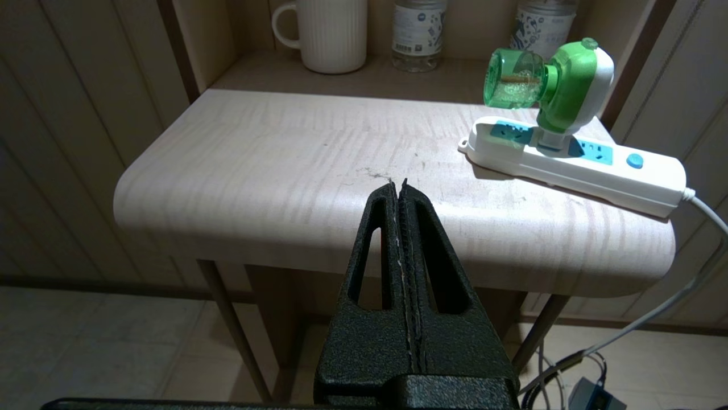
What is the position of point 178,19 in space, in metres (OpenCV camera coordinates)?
(-0.199, -0.202, 0.388)

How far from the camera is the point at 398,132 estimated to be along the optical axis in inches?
15.21

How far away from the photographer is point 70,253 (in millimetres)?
1018

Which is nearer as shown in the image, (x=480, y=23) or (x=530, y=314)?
(x=480, y=23)

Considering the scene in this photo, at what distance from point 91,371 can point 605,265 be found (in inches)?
45.63

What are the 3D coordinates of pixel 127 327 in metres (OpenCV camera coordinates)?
(-0.666, 0.326, 1.021)

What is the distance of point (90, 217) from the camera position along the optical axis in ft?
2.98

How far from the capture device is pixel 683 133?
0.63 meters

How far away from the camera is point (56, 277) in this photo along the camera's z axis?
1103 millimetres

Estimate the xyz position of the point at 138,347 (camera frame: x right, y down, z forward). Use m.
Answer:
(-0.607, 0.365, 0.976)

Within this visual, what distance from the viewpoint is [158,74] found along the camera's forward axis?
0.64m

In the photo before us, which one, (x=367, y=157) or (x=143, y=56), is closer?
(x=367, y=157)

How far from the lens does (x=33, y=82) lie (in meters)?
0.68

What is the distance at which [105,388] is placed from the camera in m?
0.90

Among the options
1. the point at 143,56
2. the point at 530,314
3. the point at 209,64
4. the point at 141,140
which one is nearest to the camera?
the point at 209,64

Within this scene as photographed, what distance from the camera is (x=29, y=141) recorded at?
770mm

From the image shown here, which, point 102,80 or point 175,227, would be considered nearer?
point 175,227

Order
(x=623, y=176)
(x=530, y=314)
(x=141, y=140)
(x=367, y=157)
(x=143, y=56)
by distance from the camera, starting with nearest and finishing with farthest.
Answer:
(x=623, y=176) → (x=367, y=157) → (x=143, y=56) → (x=141, y=140) → (x=530, y=314)

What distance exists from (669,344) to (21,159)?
163.9 cm

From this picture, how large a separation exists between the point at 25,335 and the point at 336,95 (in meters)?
1.17

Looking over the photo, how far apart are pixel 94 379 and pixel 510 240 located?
3.580ft

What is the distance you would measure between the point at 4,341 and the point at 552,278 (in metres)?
1.37

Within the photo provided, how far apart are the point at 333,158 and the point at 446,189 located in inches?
4.37
